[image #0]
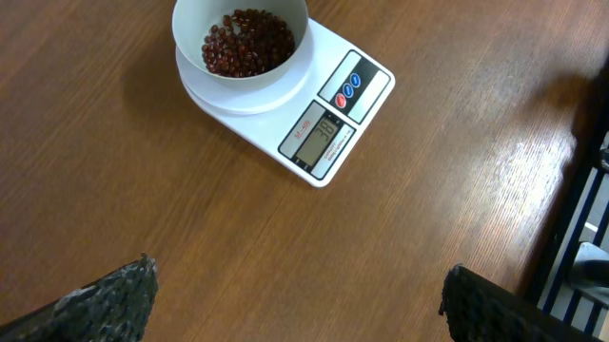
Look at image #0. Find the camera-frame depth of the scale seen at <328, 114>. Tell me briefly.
32.3 cm from the camera.

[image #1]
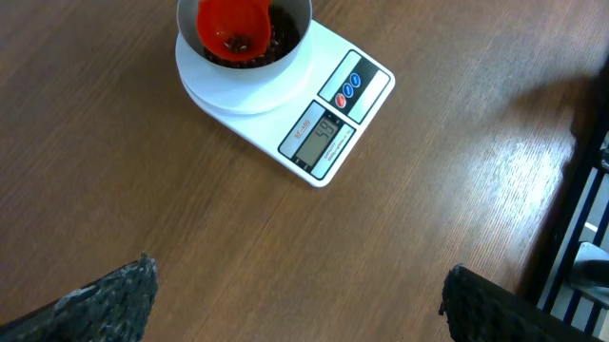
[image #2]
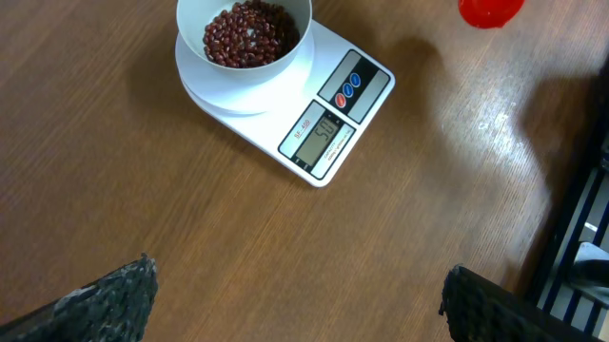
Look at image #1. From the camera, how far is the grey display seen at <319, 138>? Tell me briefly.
Close to 31.9 cm.

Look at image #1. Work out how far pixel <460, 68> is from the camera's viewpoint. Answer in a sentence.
I'd say 36.1 cm.

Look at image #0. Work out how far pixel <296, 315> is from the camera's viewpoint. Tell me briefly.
Approximately 29.8 cm.

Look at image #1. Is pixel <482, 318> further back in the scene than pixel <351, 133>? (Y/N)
N

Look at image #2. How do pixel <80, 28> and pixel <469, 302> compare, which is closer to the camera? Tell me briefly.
Should be pixel <469, 302>.

